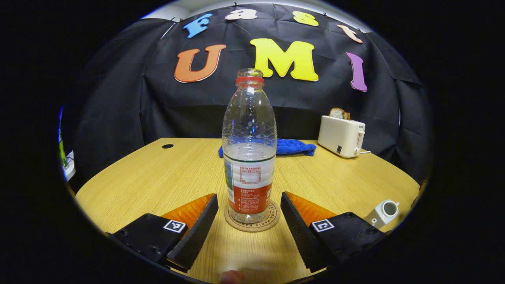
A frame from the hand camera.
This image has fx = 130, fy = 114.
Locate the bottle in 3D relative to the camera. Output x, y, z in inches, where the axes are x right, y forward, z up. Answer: -0.1, 4.2, 0.7
